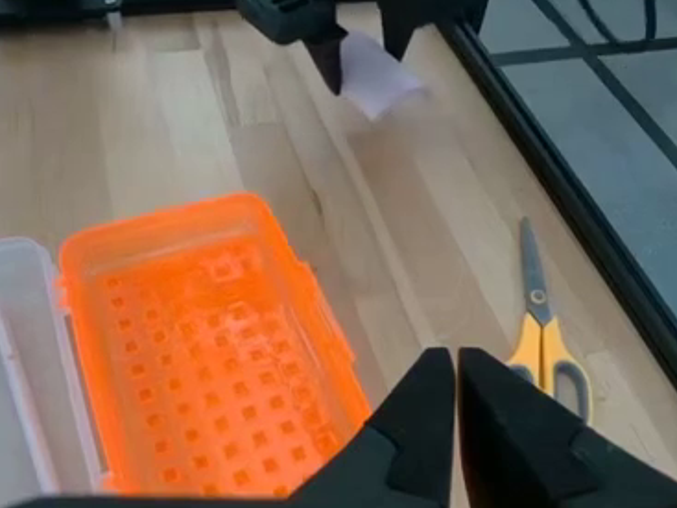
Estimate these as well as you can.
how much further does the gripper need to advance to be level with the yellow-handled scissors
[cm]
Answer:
around 26.8 cm
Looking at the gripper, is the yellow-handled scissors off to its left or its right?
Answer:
right
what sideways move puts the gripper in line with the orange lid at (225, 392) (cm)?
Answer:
10.9 cm left
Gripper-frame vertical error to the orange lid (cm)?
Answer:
13.2 cm down
